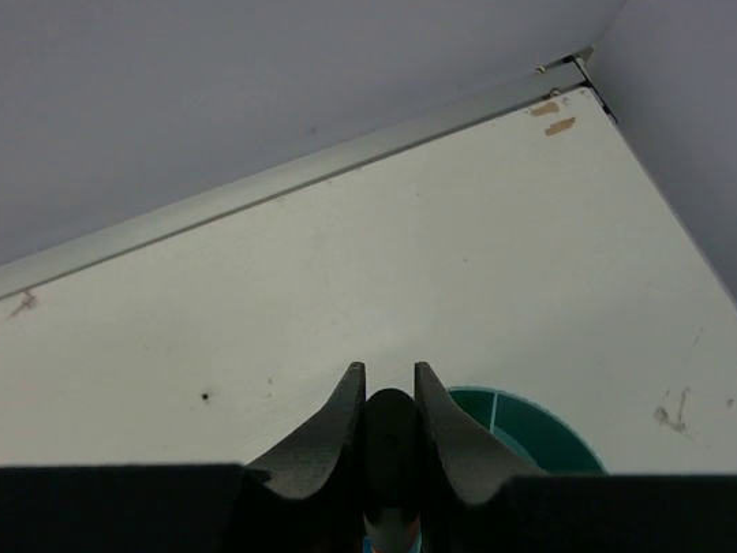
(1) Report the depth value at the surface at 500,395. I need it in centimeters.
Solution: around 25.1 cm
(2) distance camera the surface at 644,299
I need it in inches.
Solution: around 15.1 in
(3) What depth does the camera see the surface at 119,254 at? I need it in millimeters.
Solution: around 359 mm
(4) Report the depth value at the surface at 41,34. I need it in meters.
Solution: around 0.242 m
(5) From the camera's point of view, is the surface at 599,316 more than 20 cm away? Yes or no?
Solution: yes
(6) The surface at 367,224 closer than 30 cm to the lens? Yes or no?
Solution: no
